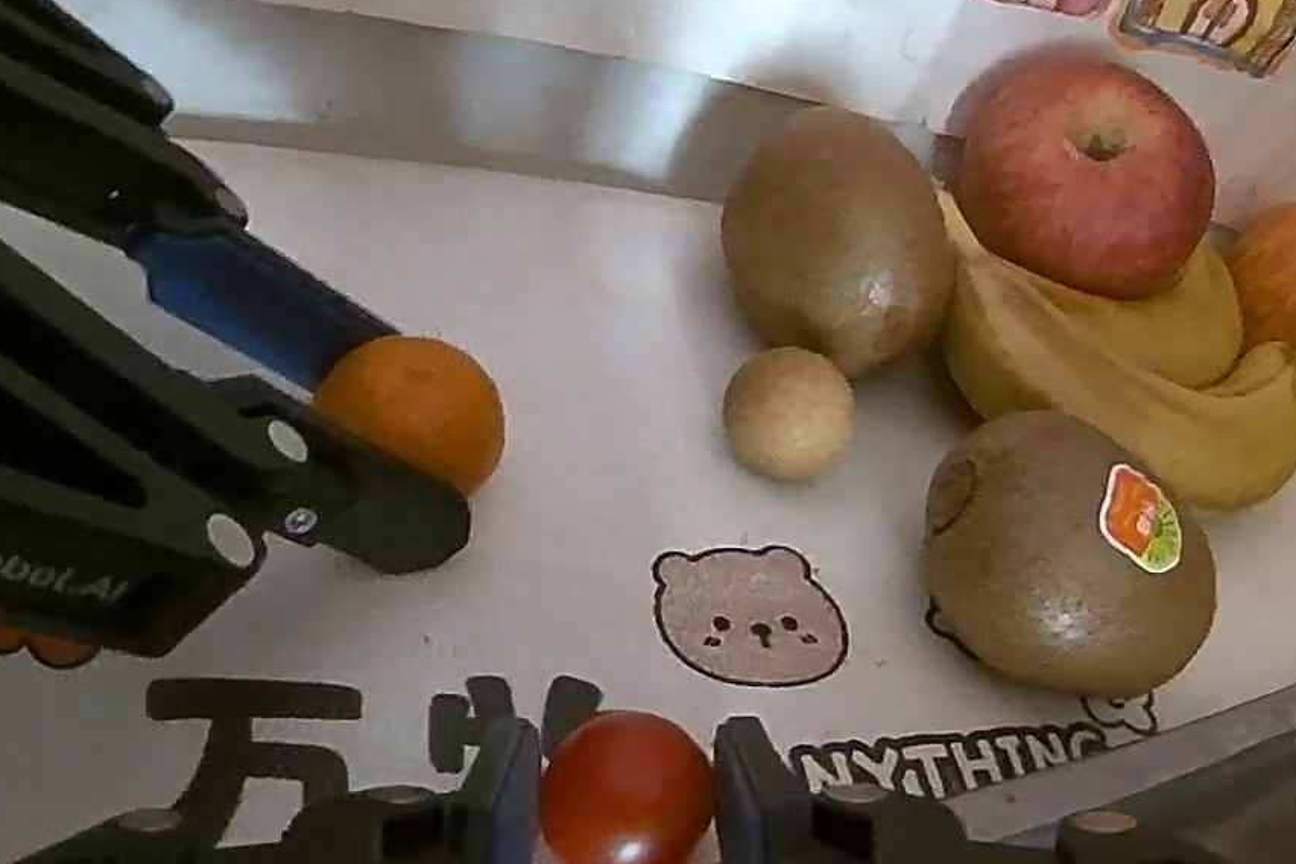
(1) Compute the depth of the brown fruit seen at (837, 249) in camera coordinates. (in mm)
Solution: Close to 236 mm.
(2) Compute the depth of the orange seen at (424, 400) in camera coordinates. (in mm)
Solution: Close to 186 mm.
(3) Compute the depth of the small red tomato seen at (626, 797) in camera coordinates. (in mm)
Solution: Close to 140 mm.
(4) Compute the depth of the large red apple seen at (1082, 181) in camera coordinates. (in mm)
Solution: Close to 271 mm.
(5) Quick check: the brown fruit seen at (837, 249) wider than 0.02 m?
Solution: yep
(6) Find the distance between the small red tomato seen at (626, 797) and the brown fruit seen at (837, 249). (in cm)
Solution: 13.8 cm or so.
